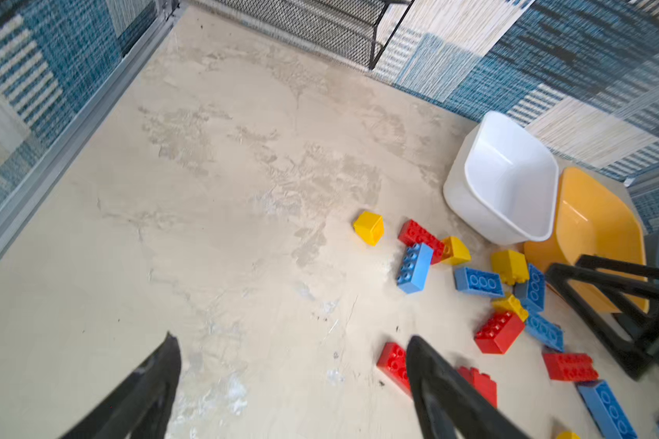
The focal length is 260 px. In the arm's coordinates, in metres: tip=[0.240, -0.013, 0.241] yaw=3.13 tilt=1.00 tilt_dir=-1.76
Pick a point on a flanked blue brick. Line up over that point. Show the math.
Flanked blue brick: at (477, 282)
Spot straight below the gripper: (235, 352)
Gap right in the picture ≈ 0.343 m
Gap up in the picture ≈ 0.082 m
Picture right, in the arm's axes = (cos(yaw), sin(yaw)) = (cos(3.13), sin(3.13)) = (-1.000, 0.012)
Picture up, in the arm's axes = (-sin(yaw), cos(yaw)) = (-0.012, -1.000)
Move = gap right · picture right + gap up · picture up = 0.343 · (-1.000, 0.012) + 0.082 · (-0.012, -1.000) = (-0.344, -0.078) m
Goal = tip + move = (0.240, -0.013) + (-0.344, -0.078) = (-0.104, -0.091) m
Length of the move = √((-0.344)² + (-0.078)²) = 0.353 m
Lined up already (within 0.02 m)? 0.353 ≥ 0.02, so no
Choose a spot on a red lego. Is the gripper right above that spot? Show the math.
Red lego: at (503, 328)
Spot straight below the gripper: (235, 352)
Gap right in the picture ≈ 0.354 m
Gap up in the picture ≈ 0.024 m
Picture right, in the arm's axes = (cos(yaw), sin(yaw)) = (cos(3.13), sin(3.13)) = (-1.000, 0.012)
Picture up, in the arm's axes = (-sin(yaw), cos(yaw)) = (-0.012, -1.000)
Move = gap right · picture right + gap up · picture up = 0.354 · (-1.000, 0.012) + 0.024 · (-0.012, -1.000) = (-0.354, -0.020) m
Goal = tip + move = (0.240, -0.013) + (-0.354, -0.020) = (-0.114, -0.033) m
Length of the move = √((-0.354)² + (-0.020)²) = 0.355 m
Lined up (within 0.02 m)? 0.355 ≥ 0.02, so no
